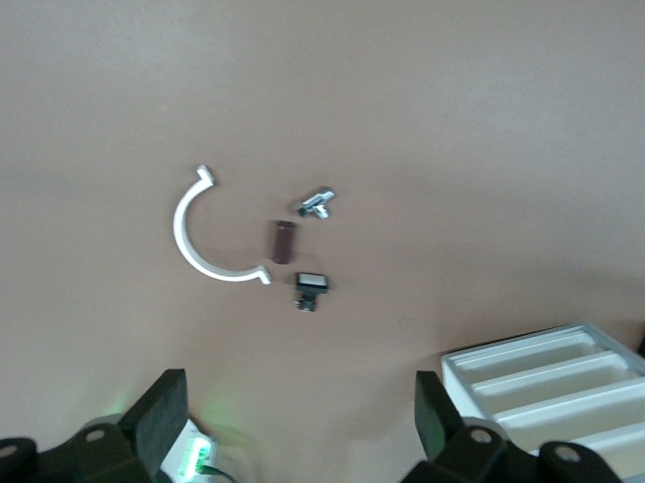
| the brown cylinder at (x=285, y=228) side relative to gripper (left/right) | Left. |
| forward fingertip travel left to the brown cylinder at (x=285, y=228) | 16.3 in. |
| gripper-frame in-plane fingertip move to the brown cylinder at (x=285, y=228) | Left 1.9 in, then up 2.0 in. |
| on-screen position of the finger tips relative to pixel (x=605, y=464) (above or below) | Above. |
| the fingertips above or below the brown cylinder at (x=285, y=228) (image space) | Below. |
